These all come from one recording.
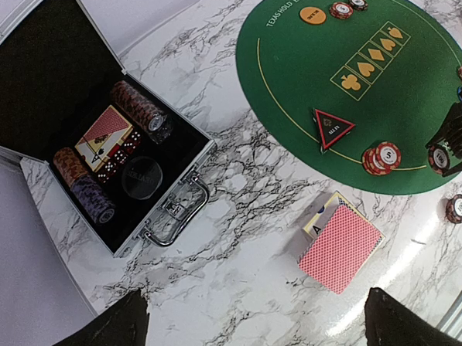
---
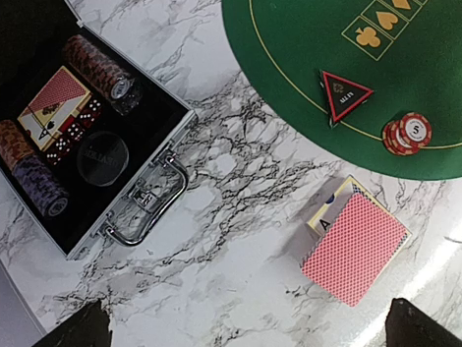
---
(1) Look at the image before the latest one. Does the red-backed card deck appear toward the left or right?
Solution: right
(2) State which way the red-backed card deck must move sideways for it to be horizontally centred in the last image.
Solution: left
